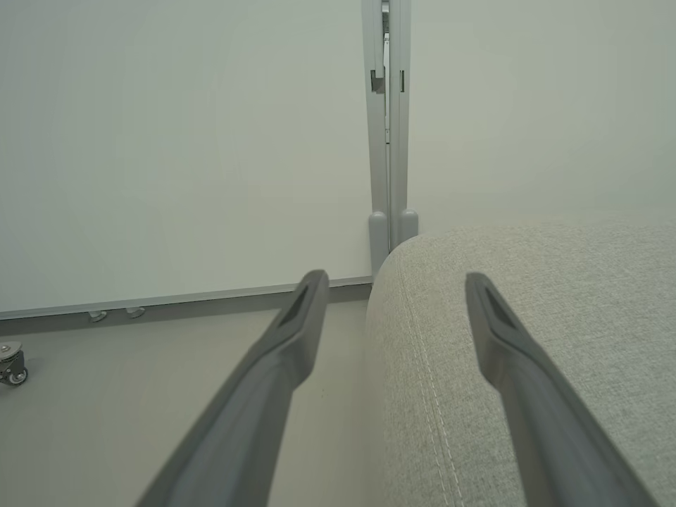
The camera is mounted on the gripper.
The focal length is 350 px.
Prompt: Of the two, the spot at pixel x=655, y=219 and the white partition wall near x=144, y=141, which is closest to the camera?
a. the white partition wall near x=144, y=141
b. the spot at pixel x=655, y=219
Response: b

Prompt: Could you tell me how far apart the white partition wall near x=144, y=141 and the grey post near x=386, y=141 really are?
a. 74.0 cm
b. 26.2 cm
c. 44.1 cm
Response: c

Prompt: I want to know how far the spot at pixel x=23, y=95 is from the camera.
a. 61.3 cm
b. 33.9 cm
Response: a

Prompt: Camera-to-spot at pixel x=660, y=442 range?
a. 27.7 cm
b. 14.3 cm
Response: b

Prompt: I'd like to know the distance between the spot at pixel x=91, y=103 and the spot at pixel x=23, y=95.
a. 4.6 cm
b. 3.0 cm
c. 7.1 cm
d. 10.9 cm
Response: d

Prompt: For my depth test, please say which of the spot at pixel x=618, y=101 and the spot at pixel x=116, y=297 is the farther object.
a. the spot at pixel x=618, y=101
b. the spot at pixel x=116, y=297
Response: b

